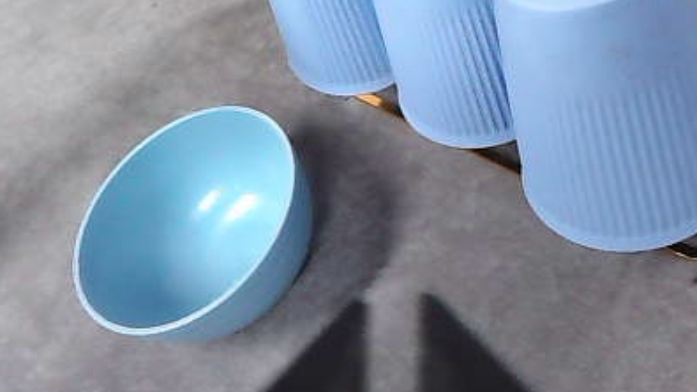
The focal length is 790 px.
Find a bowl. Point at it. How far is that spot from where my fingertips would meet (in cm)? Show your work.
Where the fingertips would meet: at (396, 324), depth ≈ 12.3 cm
Bowl: at (191, 225), depth ≈ 42.2 cm
Forward = object depth - fingertip depth = 42.2 - 12.3 = 29.9 cm
Right of the fingertips ≈ -10.6 cm
Down from the fingertips ≈ 1.9 cm
Distance = √(forward² + right² + down²) = √(29.9² + (-10.6)² + 1.9²) = 31.8 cm
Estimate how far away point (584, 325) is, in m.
0.321
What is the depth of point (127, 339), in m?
0.417
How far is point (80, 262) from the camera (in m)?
0.379
